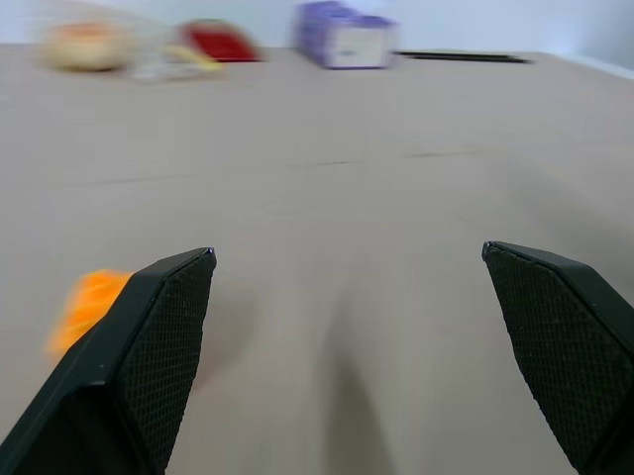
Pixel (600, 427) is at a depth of 6.2 centimeters.
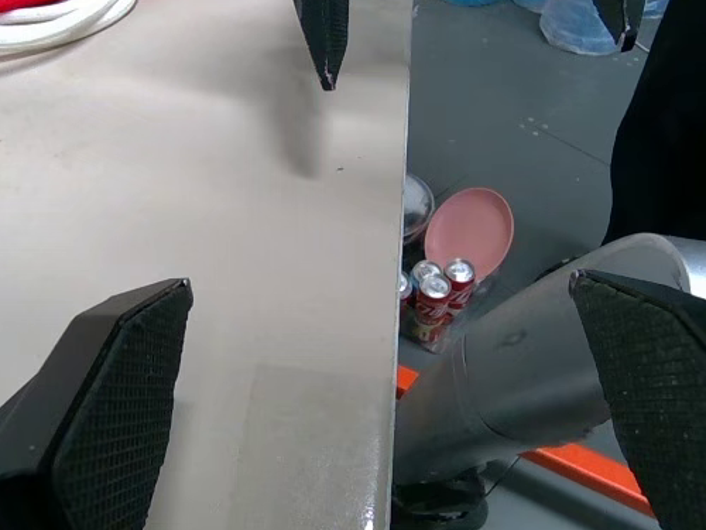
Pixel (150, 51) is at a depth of 21.3 centimeters.
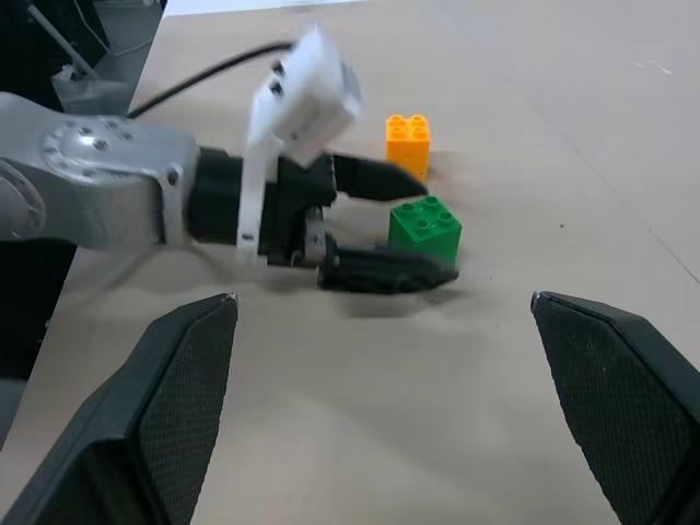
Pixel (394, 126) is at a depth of 30.2 centimeters.
